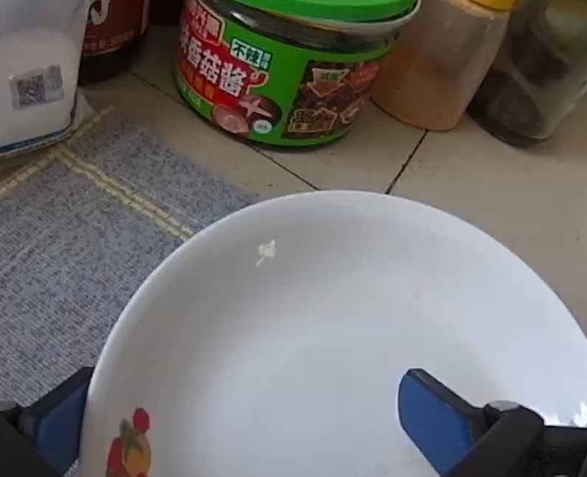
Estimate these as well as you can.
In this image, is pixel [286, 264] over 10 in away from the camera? no
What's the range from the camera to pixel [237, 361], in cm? 15.8 cm
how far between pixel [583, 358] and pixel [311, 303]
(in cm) 10.0 cm
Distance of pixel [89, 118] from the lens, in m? 0.216 m
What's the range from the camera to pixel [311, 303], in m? 0.173 m
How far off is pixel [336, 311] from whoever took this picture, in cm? 17.5 cm
